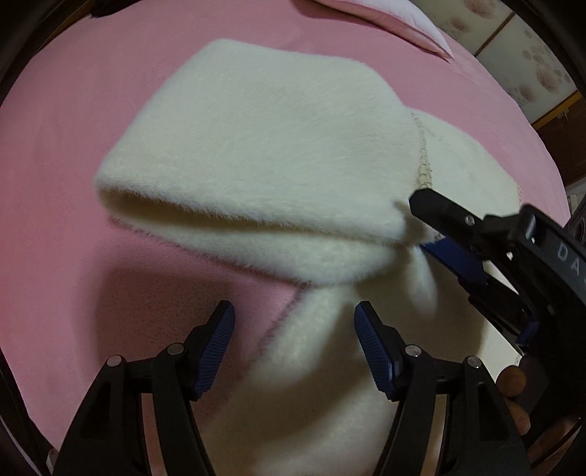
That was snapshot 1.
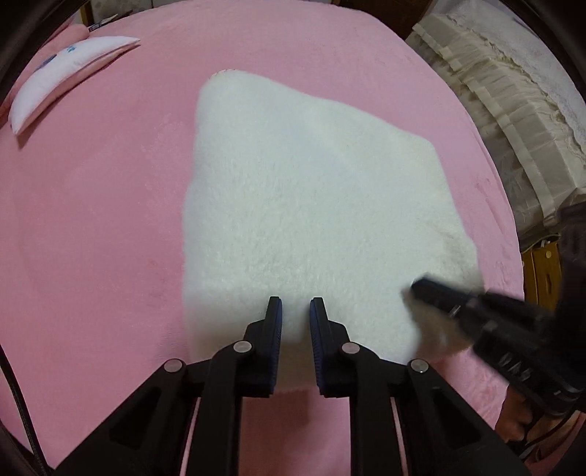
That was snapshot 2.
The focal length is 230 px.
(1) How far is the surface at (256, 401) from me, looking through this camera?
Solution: 6.3 inches
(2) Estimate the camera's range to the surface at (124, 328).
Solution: 5.9 inches
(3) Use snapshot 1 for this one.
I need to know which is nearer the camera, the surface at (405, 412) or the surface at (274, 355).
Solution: the surface at (405, 412)
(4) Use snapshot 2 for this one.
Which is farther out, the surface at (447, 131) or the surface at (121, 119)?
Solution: the surface at (447, 131)
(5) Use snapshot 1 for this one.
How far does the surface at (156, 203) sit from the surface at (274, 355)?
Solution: 4.8 inches
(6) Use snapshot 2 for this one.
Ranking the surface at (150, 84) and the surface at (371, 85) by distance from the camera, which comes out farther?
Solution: the surface at (371, 85)
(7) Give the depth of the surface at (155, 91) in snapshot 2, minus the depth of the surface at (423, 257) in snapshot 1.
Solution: 3.2 inches
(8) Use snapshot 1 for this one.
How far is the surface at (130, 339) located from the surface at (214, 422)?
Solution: 3.1 inches
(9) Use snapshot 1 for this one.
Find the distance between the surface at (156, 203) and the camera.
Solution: 5.0 inches
